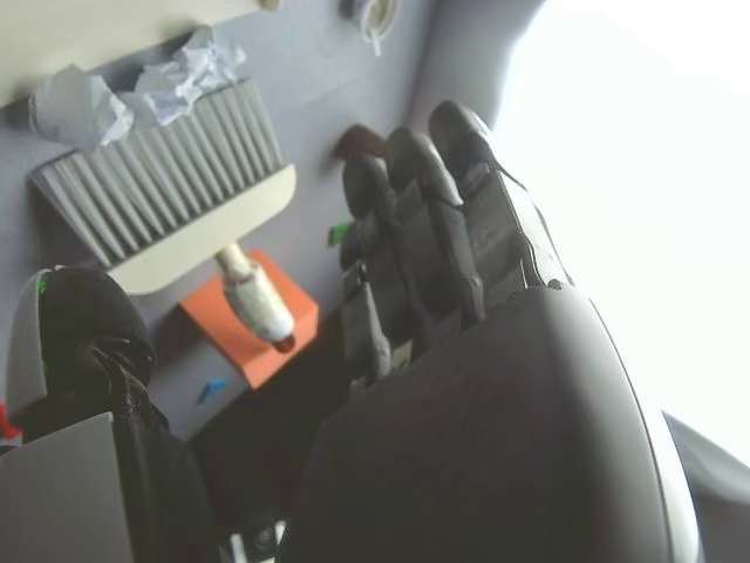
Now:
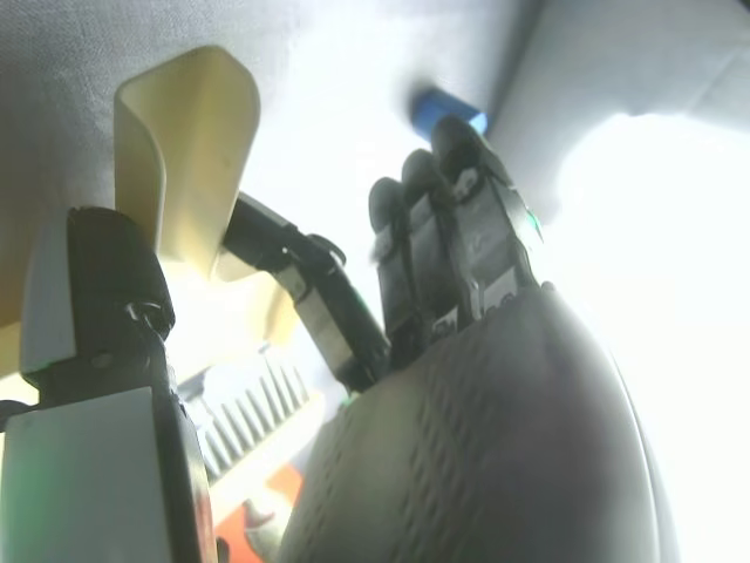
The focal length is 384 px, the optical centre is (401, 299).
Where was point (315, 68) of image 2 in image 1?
out of view
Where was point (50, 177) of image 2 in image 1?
out of view
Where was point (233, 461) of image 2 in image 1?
[201, 208]
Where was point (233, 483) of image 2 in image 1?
[203, 230]
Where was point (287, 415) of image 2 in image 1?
[255, 180]
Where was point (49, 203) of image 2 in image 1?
out of view
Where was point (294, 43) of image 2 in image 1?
out of view
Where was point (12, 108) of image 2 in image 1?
out of view
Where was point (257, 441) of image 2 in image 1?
[224, 194]
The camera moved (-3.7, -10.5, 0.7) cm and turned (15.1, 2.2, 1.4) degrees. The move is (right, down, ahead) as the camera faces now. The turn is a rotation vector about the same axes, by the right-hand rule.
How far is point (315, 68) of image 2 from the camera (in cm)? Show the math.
Same point in image 1: out of view, so can't triangulate
Estimated depth ≈ 16.9 cm
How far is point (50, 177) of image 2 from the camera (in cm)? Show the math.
Same point in image 1: out of view, so can't triangulate
Estimated depth ≈ 11.5 cm
